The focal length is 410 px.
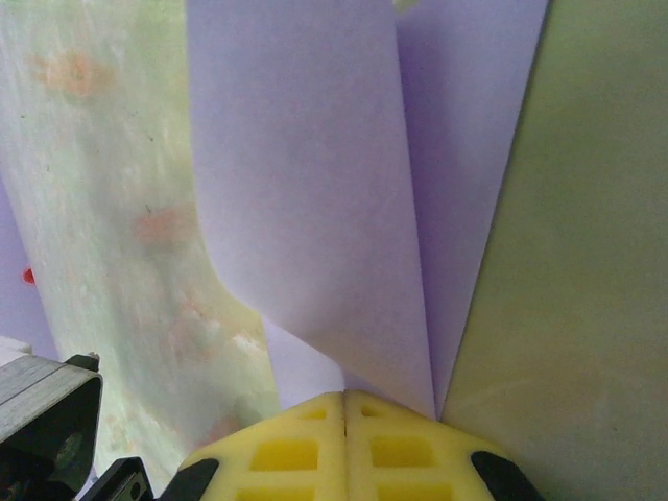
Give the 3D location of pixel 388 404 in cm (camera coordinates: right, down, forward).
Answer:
(1.0, 3.1, 8.2)

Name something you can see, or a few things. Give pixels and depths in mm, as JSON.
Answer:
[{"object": "paper", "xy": [314, 188], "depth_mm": 74}]

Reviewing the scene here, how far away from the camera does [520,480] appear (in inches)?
2.22

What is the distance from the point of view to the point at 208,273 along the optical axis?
0.14m

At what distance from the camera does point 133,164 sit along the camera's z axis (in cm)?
16.1

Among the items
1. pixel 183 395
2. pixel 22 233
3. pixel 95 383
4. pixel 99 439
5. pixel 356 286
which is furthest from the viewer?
pixel 22 233

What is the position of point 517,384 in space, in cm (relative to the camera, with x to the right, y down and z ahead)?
(2.8, 2.1, 6.4)

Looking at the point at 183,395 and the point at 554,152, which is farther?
the point at 183,395

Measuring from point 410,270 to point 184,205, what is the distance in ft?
0.31

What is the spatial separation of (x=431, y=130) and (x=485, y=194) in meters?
0.01

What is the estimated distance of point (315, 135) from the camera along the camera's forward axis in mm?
71

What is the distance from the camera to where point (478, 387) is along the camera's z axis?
0.226 ft

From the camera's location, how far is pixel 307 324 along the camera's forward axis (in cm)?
8.7

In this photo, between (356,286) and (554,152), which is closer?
(554,152)

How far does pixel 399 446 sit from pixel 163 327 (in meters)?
0.14

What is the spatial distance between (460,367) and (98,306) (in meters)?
0.27

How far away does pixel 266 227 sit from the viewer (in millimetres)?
86

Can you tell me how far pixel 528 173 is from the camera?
0.180ft
